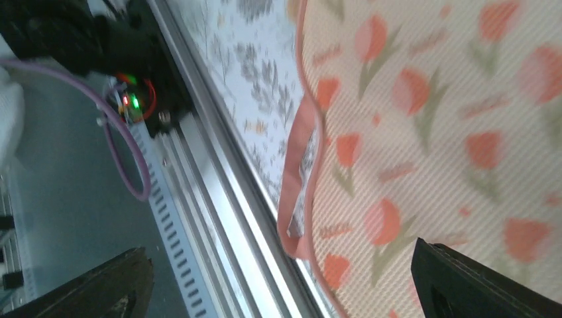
Do we move right or left to line up with the laundry bag at (430, 109)? Format: JSON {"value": "right"}
how much left or right till im lined up with the pink strap
[centimetres] Format: JSON Use signs: + is left. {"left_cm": -0.5}
The pink strap: how far in front of the fingers, along the direction the hand points? [centimetres] Format: JSON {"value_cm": 10.7}
Please estimate how far the laundry bag at (430, 109) lies ahead of the gripper tips along its pointing axis. [centimetres] Format: JSON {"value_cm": 9.8}
